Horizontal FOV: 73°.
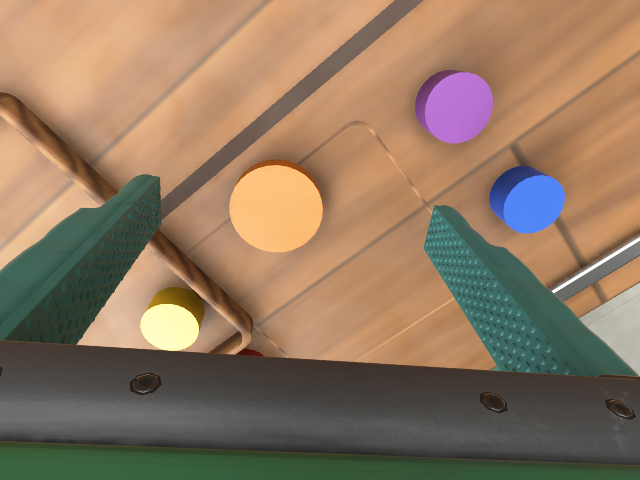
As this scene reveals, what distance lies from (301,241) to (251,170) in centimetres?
4.6

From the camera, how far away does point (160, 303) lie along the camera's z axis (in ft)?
0.777

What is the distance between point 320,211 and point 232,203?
0.045m

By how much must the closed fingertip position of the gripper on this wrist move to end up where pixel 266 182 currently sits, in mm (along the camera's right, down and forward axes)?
(-17, -16, 9)

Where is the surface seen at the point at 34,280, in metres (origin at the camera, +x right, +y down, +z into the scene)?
(-0.072, 0.010, 0.108)

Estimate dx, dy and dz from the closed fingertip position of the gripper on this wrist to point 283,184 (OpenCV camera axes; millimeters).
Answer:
(-8, -16, 10)

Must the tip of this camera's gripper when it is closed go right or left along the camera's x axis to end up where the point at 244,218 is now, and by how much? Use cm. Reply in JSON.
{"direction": "left", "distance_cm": 2.9}

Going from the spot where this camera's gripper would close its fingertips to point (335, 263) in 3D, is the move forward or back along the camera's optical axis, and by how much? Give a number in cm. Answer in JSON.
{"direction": "forward", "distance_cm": 4.4}

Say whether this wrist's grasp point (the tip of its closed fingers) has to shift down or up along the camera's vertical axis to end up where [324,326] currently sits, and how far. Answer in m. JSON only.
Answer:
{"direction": "down", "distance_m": 0.067}

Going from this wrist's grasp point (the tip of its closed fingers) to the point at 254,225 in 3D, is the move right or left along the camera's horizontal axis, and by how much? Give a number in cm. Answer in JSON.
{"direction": "left", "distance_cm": 2.4}

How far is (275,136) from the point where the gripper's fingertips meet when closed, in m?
0.043

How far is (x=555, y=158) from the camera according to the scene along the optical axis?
0.232 metres

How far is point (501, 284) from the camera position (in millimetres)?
142

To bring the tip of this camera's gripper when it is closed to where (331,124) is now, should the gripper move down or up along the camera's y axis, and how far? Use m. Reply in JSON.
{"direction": "up", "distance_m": 0.046}

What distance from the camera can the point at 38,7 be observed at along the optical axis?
0.189m

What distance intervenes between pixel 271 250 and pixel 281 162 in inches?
1.87

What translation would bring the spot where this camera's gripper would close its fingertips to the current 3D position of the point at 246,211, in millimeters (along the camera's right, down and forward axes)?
(-28, -2, 15)

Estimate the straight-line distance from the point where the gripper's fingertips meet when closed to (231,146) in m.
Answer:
0.051

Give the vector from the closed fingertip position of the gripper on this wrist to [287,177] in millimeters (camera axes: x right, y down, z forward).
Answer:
(-6, -19, 8)

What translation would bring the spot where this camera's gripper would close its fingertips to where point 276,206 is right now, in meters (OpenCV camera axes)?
(-0.012, -0.005, 0.014)
